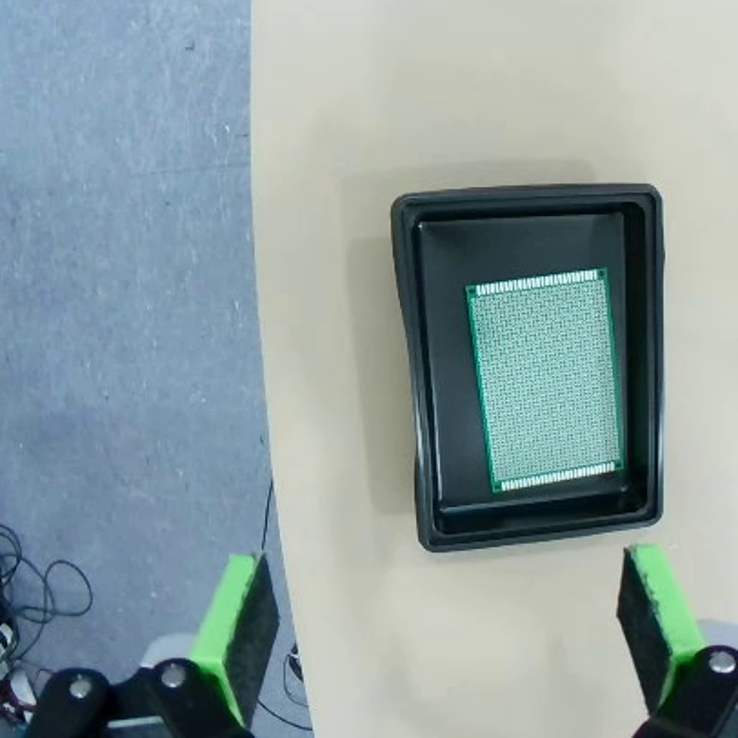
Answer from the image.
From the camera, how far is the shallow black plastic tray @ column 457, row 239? Close to 34.2 centimeters.
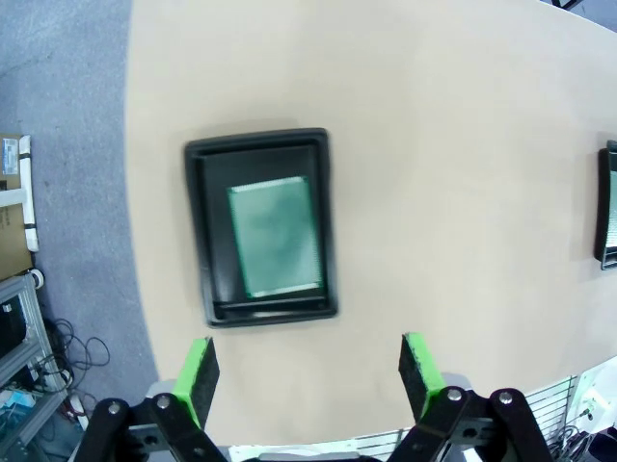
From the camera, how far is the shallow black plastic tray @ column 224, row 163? Close to 33.5 centimeters.
